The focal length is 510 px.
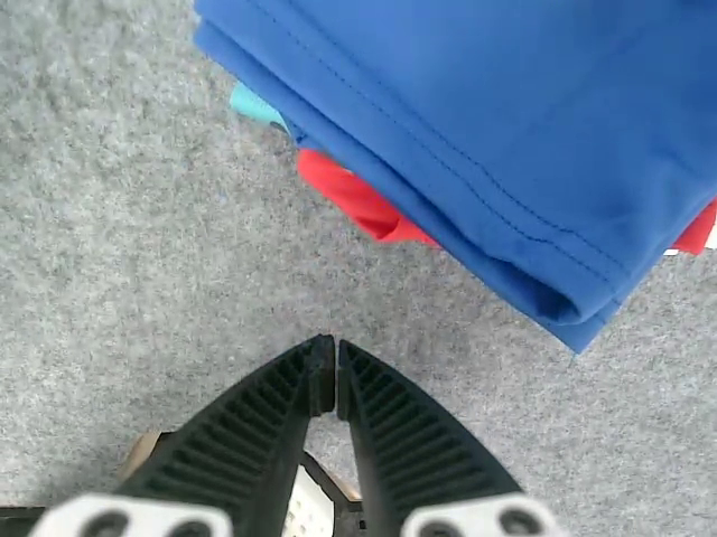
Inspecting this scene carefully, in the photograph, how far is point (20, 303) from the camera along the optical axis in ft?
0.78

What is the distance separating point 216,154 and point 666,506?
300 mm

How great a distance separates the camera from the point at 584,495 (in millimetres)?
279

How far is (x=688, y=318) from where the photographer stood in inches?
9.28

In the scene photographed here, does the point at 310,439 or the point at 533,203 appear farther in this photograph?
the point at 310,439

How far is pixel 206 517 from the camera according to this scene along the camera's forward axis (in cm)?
7.3

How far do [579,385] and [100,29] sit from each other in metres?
0.26

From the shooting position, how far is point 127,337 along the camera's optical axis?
0.24 m

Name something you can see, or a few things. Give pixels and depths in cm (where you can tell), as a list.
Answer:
- teal shirt [255,109]
- red shirt [359,196]: 18.1 cm

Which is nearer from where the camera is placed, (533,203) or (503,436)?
(533,203)

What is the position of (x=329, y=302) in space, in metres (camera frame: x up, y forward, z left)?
(-0.018, 0.235, 0.011)

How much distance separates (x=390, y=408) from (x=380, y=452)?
0.52 inches

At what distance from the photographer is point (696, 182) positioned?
0.13 m

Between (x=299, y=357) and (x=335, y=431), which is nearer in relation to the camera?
(x=299, y=357)

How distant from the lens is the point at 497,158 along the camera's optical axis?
143mm

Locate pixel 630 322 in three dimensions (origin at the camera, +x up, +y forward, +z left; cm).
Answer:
(-2.7, 23.7, -12.8)

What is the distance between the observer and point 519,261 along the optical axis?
0.456ft

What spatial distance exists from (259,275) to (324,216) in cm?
4.1
